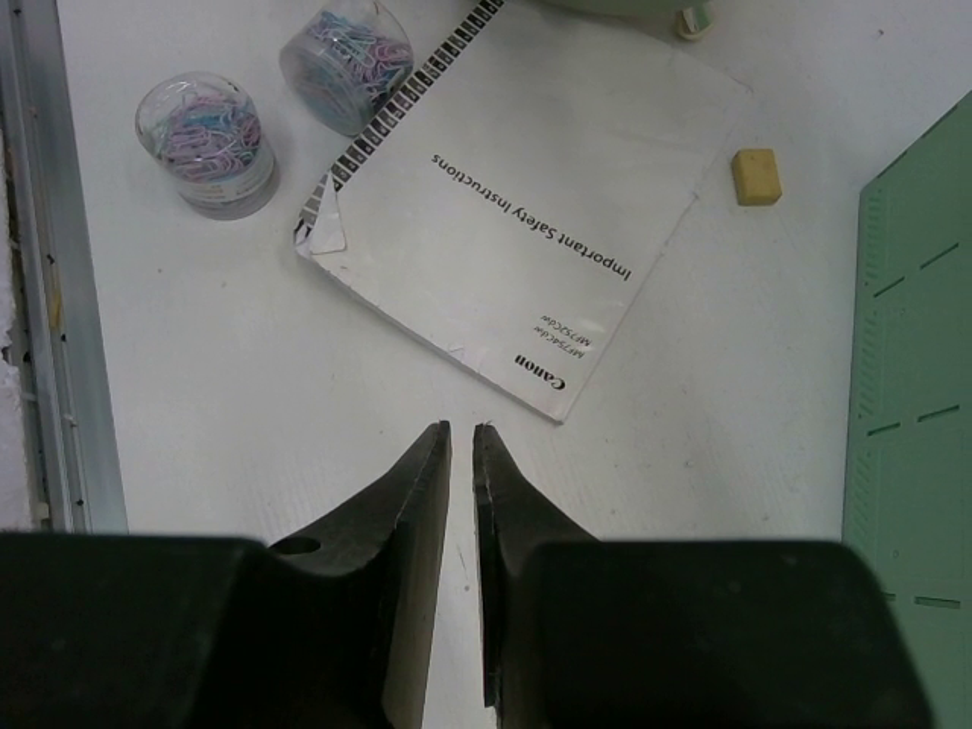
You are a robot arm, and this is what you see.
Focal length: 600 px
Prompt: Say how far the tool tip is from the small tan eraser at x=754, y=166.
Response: 300 millimetres

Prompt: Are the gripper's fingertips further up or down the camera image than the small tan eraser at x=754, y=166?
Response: down

